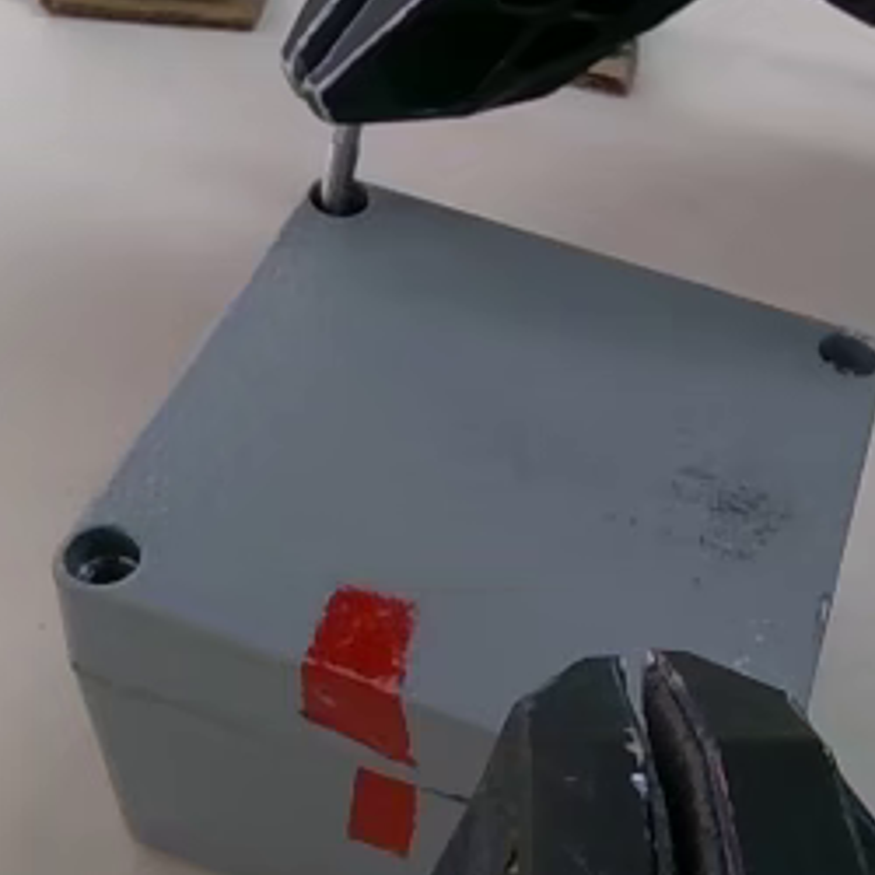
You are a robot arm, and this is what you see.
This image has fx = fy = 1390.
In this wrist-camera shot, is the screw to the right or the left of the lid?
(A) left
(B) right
A
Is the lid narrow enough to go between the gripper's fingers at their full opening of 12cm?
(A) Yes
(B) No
A
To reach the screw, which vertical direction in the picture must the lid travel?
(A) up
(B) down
A
